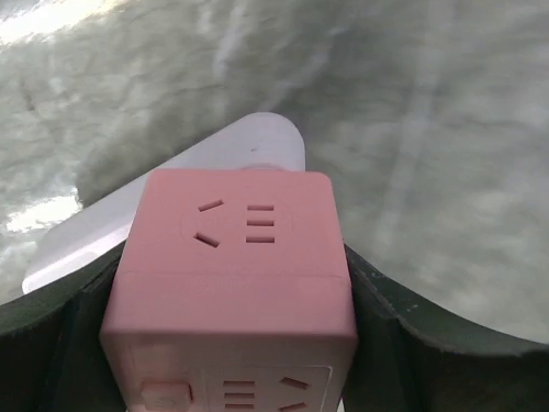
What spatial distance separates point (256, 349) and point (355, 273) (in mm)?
32

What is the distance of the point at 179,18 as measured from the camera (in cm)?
19.2

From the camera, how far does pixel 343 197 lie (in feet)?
0.812

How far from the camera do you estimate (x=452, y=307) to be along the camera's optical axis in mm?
300

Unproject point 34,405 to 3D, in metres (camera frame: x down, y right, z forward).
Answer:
(0.034, -0.041, 0.071)

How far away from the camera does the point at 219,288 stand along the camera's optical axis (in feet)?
0.337

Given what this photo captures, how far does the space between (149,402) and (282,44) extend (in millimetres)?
164

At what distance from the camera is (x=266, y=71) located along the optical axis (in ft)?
0.687

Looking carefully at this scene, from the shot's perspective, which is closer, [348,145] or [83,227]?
[83,227]

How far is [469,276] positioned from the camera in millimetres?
291

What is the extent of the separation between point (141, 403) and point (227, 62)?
0.501 feet

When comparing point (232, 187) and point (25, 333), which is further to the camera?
point (232, 187)

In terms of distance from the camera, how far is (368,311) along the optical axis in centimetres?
9.3

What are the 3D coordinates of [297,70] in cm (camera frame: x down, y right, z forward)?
(-6.7, 1.1, 21.2)

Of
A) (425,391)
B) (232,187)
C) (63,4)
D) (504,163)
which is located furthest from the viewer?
(504,163)

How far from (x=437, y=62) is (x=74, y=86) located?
0.594 ft

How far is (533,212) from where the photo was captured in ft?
0.903

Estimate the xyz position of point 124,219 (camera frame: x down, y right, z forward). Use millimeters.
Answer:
(6, -65, 183)

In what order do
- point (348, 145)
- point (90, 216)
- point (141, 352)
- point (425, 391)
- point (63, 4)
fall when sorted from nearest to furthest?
point (425, 391) → point (141, 352) → point (63, 4) → point (90, 216) → point (348, 145)

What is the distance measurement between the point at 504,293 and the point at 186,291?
10.75 inches

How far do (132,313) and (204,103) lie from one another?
0.448 feet

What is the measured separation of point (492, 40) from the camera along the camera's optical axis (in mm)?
222

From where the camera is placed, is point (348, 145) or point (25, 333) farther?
point (348, 145)
